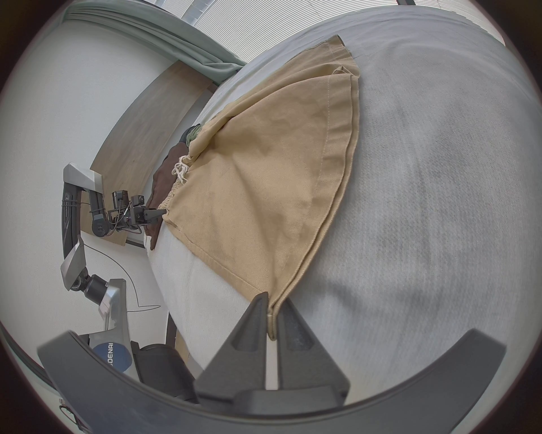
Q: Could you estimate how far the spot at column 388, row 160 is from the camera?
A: 8 centimeters
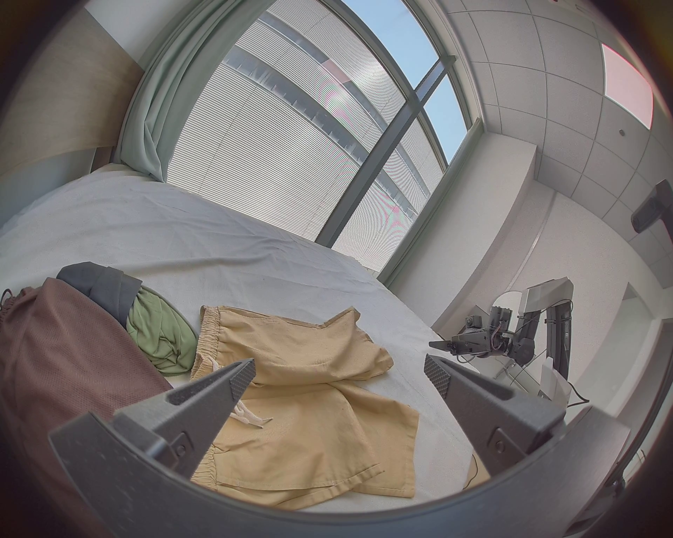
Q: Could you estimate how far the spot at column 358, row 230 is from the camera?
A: 176 centimeters
